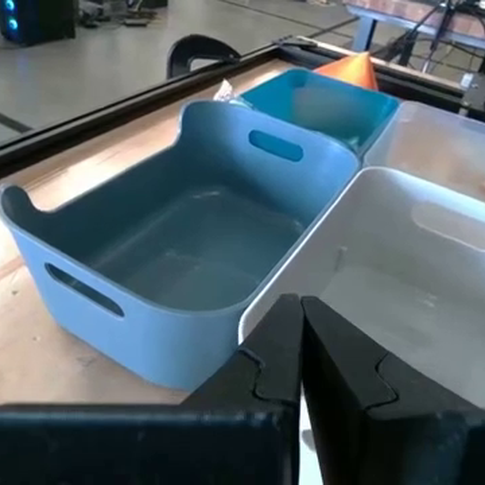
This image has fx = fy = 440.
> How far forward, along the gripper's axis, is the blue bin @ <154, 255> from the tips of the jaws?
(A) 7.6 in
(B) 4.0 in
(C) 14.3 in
(A) 7.6 in
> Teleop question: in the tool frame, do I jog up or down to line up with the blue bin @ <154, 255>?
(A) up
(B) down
(B) down
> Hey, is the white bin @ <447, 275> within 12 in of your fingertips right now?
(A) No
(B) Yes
(B) Yes
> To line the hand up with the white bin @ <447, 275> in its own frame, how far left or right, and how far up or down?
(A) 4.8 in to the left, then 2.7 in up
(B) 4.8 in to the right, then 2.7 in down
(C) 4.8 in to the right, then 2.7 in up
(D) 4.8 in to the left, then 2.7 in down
(B) 4.8 in to the right, then 2.7 in down
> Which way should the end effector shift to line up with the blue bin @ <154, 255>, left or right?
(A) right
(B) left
(B) left
